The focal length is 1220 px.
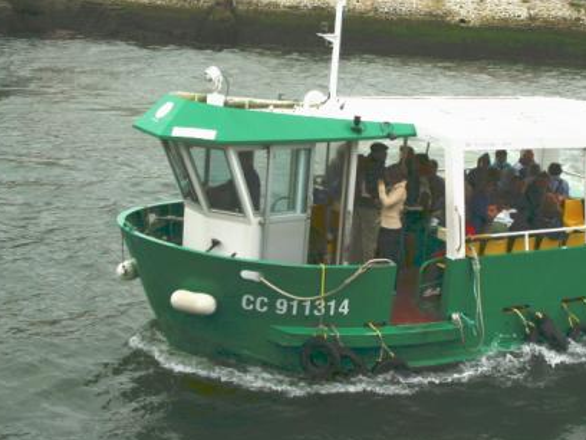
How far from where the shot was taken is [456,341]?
1620 cm

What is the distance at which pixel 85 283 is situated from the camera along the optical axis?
20.4m

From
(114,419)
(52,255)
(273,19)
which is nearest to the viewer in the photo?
(114,419)

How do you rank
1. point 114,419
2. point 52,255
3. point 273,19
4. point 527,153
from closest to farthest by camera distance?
point 114,419
point 527,153
point 52,255
point 273,19

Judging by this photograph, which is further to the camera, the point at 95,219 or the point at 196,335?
the point at 95,219

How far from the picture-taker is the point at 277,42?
2423 inches

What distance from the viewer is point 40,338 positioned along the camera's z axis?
701 inches

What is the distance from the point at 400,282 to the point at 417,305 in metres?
0.86

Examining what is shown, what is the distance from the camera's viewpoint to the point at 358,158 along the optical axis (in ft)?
53.0

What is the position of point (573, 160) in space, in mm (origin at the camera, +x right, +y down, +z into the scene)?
(7238, -1535, 31132)

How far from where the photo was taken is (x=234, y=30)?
2426 inches

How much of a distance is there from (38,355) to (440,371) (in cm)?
556

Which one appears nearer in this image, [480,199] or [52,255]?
[480,199]

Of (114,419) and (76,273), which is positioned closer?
(114,419)

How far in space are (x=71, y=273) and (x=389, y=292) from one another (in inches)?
284

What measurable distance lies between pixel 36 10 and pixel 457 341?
4952 centimetres

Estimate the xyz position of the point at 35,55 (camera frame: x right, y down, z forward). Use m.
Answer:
(-11.05, -7.06, 52.15)

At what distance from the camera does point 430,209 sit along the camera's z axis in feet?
55.5

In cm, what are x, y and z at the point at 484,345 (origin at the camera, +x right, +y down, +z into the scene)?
(261, 170, 1659)

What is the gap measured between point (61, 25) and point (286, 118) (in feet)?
161

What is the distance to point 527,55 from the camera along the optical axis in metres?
57.8

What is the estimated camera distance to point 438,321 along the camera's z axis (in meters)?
16.3

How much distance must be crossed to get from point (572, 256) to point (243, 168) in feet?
16.6
